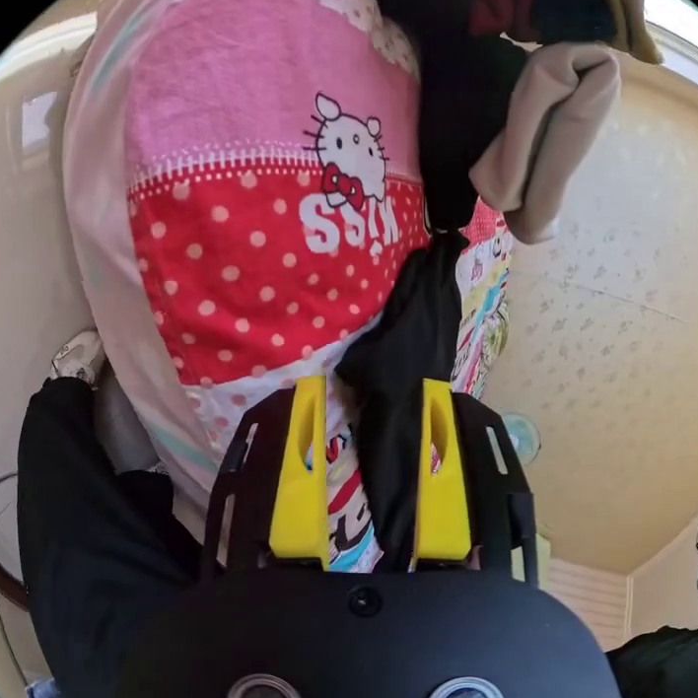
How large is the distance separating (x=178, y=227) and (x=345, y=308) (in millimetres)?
126

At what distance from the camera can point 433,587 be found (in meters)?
0.042

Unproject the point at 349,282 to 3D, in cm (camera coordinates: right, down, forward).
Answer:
(0.0, -5.0, 20.7)

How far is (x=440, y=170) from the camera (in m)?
0.304

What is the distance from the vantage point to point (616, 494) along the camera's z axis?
1.382 meters

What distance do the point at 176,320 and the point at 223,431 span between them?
0.086 m

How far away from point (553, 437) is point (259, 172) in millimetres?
2293

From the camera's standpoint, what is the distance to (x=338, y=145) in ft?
0.538

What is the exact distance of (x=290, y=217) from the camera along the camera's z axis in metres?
0.156

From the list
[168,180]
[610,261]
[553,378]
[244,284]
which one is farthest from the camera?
[553,378]

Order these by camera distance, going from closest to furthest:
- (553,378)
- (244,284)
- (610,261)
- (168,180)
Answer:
(168,180), (244,284), (610,261), (553,378)

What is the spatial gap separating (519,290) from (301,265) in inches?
67.90

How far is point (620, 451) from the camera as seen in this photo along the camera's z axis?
1.315 m

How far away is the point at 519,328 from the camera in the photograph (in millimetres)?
1573

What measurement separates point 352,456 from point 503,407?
194.9 centimetres

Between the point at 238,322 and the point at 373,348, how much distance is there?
10.6 cm

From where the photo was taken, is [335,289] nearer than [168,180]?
No

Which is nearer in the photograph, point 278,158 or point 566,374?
point 278,158

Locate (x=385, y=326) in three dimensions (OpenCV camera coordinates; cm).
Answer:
(3.2, -2.0, 24.5)

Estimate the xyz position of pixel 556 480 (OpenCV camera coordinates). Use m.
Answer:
(1.709, 1.049, 1.709)

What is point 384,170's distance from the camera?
215 millimetres

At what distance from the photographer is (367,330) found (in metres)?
0.235

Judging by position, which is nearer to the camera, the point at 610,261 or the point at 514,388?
the point at 610,261
